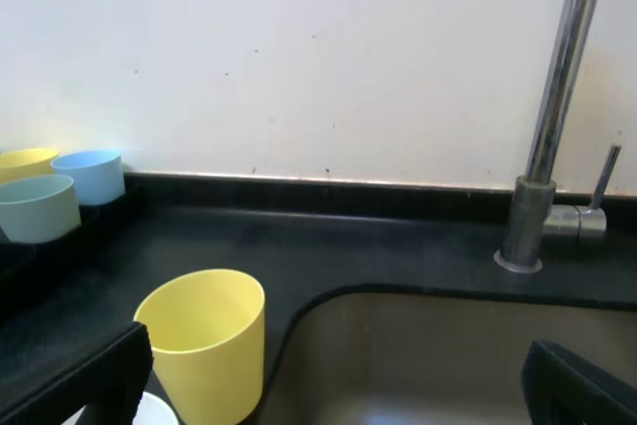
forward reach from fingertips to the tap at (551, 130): 28.6 centimetres
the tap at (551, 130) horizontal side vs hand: Right
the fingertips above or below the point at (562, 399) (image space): Above
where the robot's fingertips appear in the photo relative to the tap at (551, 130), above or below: Below
